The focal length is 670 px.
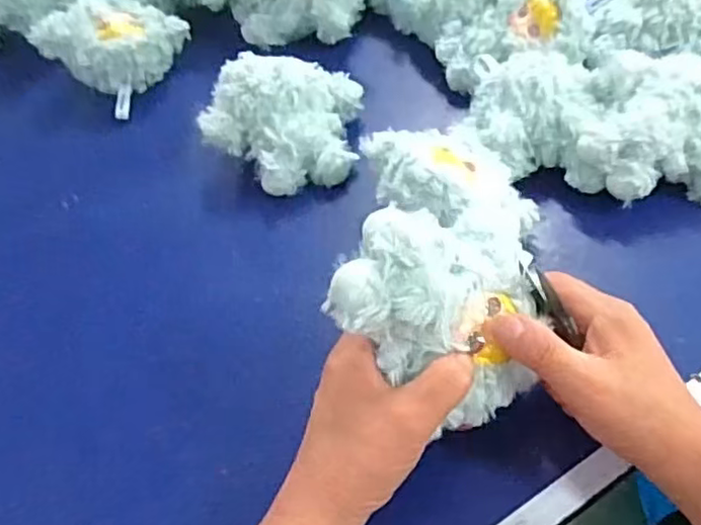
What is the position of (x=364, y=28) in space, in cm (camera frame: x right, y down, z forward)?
(1.7, -23.3, 68.6)

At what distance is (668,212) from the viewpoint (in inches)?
19.29

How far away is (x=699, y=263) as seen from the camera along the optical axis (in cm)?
47.6

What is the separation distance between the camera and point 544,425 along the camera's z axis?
0.400 m

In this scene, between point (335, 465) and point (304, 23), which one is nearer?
point (335, 465)

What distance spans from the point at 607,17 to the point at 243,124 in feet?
1.100

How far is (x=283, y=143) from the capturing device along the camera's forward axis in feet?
1.777

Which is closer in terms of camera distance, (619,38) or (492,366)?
(492,366)

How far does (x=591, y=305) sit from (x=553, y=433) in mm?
91

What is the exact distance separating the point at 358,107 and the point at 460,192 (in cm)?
18.3

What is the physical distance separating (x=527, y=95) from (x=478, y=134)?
0.149ft

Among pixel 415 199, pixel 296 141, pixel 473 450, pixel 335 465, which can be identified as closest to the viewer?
pixel 335 465

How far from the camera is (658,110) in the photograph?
46.9 centimetres

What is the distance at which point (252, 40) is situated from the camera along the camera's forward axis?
67.5 centimetres

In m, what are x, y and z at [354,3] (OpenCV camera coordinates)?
(0.006, -0.254, 0.676)

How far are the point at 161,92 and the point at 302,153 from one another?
0.676 feet

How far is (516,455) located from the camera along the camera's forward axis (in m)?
0.398

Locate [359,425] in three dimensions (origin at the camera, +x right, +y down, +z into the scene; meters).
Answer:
(0.005, 0.080, 0.326)

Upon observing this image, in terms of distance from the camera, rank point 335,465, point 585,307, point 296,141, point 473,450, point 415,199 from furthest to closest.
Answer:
point 296,141
point 415,199
point 473,450
point 585,307
point 335,465

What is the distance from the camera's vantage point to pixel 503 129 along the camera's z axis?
495 millimetres

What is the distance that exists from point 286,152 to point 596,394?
31.4cm

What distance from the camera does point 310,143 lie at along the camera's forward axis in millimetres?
547

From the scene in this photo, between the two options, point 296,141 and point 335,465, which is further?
point 296,141
